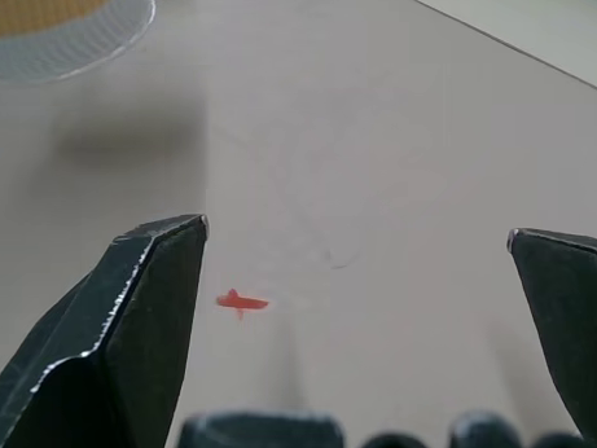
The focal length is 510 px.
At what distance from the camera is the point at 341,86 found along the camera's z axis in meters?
0.262

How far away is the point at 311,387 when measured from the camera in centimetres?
15.4

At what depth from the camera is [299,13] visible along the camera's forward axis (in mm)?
319

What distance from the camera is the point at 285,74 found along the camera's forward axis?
10.61 inches

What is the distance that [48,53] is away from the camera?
19.2 cm

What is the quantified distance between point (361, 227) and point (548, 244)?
112mm

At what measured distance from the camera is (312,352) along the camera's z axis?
0.162m

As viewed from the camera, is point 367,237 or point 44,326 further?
point 367,237

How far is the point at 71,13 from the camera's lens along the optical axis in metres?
0.188

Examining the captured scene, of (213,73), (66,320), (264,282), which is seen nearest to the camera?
(66,320)

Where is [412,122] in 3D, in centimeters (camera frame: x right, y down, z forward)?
(5.4, -4.8, 24.0)

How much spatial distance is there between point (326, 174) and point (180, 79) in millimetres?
104

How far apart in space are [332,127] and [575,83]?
13.5cm

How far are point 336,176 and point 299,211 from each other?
0.025 metres

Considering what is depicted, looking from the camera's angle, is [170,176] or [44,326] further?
[170,176]

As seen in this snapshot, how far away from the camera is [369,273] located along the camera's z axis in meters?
0.182

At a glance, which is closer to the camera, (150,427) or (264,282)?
(150,427)

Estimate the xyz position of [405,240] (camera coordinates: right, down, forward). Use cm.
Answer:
(4.0, 0.6, 19.1)

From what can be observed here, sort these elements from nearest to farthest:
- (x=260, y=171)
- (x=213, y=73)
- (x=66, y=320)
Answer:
(x=66, y=320) → (x=260, y=171) → (x=213, y=73)

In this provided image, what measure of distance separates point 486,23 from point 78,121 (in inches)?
9.43

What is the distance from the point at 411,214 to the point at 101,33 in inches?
5.45

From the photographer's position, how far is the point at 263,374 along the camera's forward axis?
6.21 inches

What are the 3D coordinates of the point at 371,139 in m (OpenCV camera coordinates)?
(0.033, -0.039, 0.232)
